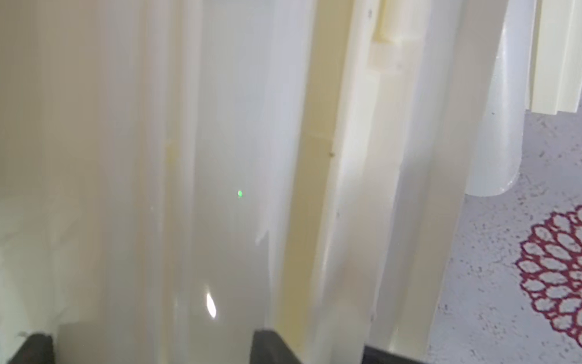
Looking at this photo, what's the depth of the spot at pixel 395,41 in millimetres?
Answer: About 104 millimetres.
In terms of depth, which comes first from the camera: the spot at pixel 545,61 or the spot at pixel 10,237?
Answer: The spot at pixel 10,237.
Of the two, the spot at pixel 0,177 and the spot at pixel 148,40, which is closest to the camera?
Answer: The spot at pixel 148,40.
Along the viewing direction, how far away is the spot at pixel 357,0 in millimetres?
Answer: About 92 millimetres.
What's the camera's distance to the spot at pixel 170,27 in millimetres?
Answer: About 73 millimetres.
